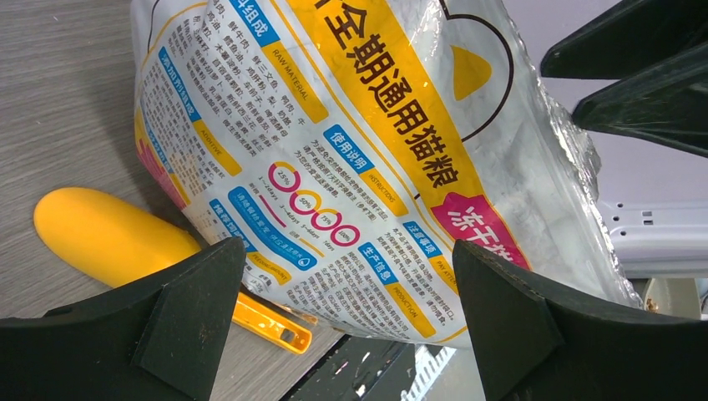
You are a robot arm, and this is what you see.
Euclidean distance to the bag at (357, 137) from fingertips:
57 millimetres
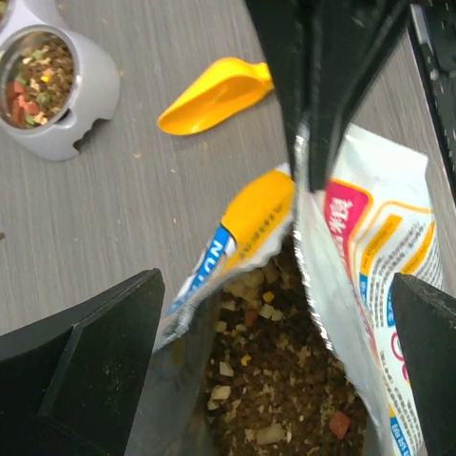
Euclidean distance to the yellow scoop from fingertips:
325 millimetres
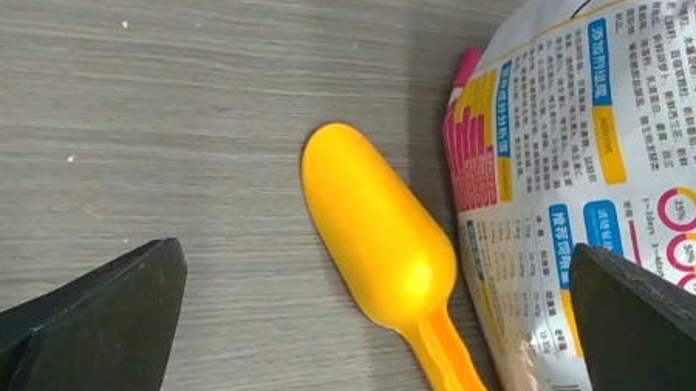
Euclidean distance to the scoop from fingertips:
198 millimetres
